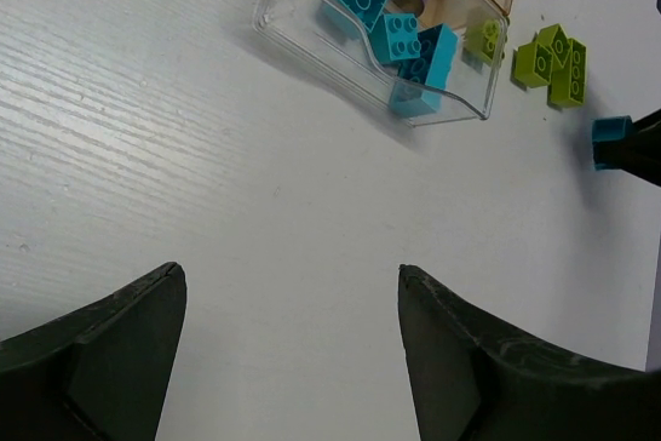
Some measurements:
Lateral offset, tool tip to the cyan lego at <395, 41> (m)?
right: 0.066

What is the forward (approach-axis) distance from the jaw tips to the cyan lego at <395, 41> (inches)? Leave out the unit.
8.9

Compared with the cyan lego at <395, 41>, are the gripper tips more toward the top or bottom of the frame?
bottom

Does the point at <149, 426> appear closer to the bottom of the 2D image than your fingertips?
yes

